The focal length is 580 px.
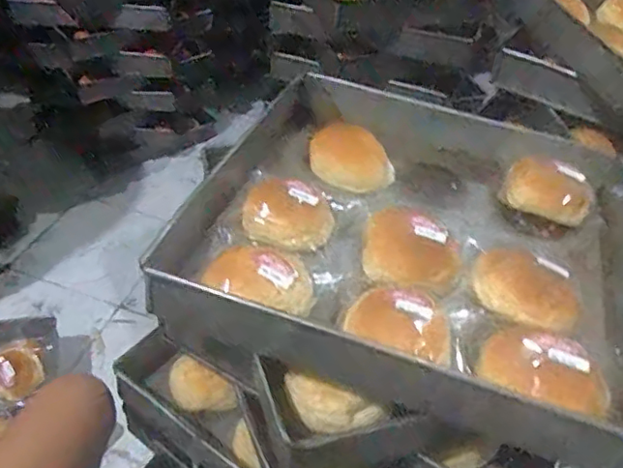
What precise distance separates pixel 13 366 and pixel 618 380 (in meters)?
0.903

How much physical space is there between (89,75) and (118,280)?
0.476 meters

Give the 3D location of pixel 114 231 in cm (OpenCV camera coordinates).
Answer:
(-46.3, -0.6, 134.5)

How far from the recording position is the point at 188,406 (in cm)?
70.2

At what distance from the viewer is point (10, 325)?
3.426 feet

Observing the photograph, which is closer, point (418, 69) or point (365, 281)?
point (365, 281)

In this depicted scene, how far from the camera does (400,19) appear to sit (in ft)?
3.495

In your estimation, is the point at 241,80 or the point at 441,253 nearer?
the point at 441,253

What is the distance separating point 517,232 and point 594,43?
1.053 ft

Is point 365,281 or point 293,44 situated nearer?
point 365,281

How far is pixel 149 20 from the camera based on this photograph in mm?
1293

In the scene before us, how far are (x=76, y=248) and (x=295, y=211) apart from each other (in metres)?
0.899

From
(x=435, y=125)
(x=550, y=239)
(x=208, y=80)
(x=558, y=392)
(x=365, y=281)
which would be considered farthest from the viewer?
(x=208, y=80)

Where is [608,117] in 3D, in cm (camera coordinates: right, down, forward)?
(39.8, -15.8, 81.1)

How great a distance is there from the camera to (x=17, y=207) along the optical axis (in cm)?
134.8

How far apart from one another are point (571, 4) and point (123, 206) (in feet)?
3.553

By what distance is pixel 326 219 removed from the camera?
59.7 centimetres

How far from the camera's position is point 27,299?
1.196 m

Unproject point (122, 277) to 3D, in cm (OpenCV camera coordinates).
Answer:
(-41.8, 9.4, 126.7)

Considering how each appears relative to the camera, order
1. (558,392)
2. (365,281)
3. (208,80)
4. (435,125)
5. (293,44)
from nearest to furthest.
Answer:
(558,392), (365,281), (435,125), (293,44), (208,80)

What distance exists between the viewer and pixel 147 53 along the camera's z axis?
1.358m

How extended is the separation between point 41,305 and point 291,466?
0.897 m

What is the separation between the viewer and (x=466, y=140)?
767 mm
